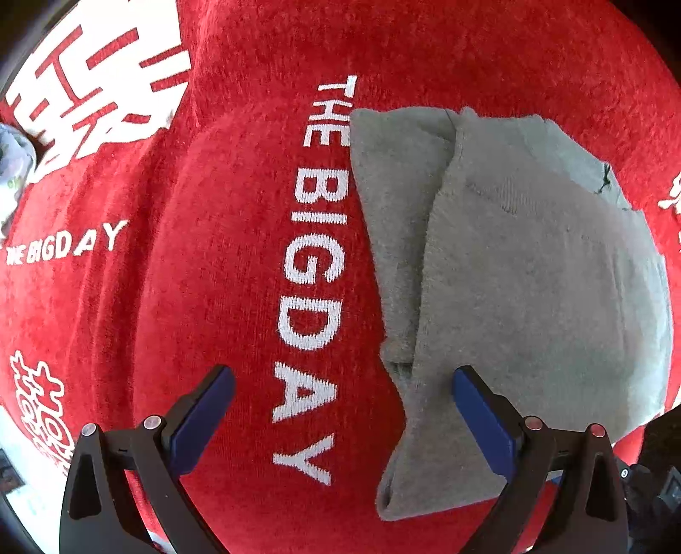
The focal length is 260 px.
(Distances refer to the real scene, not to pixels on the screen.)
Q: Estimate the distance that separates the spot at x=321, y=399 and the spot at x=491, y=264.
A: 0.121 m
Q: What's the distance from my viewpoint to the spot at x=241, y=297?
A: 0.143 m
Q: From this vantage point, how far off is the spot at x=151, y=247?
A: 0.178 m
Q: Let me know the depth of the spot at x=524, y=408.
A: 0.116 m
Q: How far is the spot at x=428, y=318 from me, looking through this camera?
A: 0.122 m
Q: Not the pixel distance, the real one: how far is the spot at x=428, y=318 from the spot at x=451, y=135?
A: 0.137 m
Q: For this image, determine the depth of the spot at x=451, y=135.
A: 0.157 m
Q: distance from camera to the spot at x=491, y=264?
A: 0.135 m
